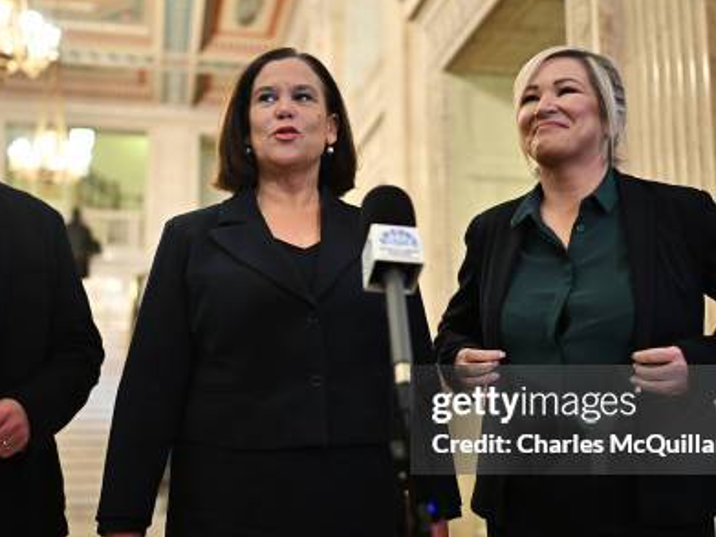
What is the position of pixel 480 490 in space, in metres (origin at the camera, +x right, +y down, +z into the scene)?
(0.21, 0.38, 1.52)

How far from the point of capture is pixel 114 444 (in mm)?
1489

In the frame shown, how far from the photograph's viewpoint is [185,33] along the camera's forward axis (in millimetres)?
12326

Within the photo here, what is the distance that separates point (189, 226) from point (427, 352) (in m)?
0.49

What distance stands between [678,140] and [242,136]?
209 cm

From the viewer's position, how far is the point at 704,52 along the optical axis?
3.13 meters

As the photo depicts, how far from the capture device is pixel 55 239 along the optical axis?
71.4 inches

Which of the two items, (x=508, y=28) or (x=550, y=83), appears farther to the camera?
(x=508, y=28)

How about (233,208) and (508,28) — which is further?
(508,28)

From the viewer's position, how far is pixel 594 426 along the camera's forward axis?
4.70ft

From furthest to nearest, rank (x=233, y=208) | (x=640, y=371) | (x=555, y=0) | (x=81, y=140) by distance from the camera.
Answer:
1. (x=81, y=140)
2. (x=555, y=0)
3. (x=233, y=208)
4. (x=640, y=371)

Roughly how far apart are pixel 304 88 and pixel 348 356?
1.59 feet

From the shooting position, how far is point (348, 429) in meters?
1.46

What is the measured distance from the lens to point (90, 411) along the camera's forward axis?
1084cm

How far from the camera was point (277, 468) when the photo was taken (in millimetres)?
1432

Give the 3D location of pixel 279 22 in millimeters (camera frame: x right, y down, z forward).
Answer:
(-1095, -3386, 12355)

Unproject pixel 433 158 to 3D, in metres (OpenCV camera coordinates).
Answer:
(0.51, -0.75, 6.16)

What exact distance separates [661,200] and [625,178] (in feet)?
0.27

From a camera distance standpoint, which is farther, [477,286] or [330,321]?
[477,286]

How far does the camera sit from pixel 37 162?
11.2 metres

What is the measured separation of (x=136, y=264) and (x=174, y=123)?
9.39 feet

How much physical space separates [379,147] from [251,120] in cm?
616

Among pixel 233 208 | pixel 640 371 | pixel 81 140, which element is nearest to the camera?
pixel 640 371
